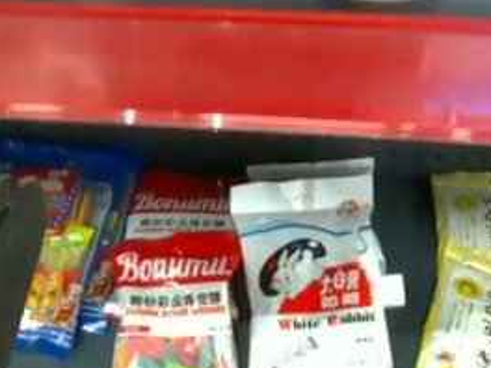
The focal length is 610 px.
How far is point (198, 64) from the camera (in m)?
0.209
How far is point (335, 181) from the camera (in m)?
0.602
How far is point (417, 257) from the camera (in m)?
0.625
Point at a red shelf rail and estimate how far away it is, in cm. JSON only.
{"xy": [313, 73], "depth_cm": 20.7}
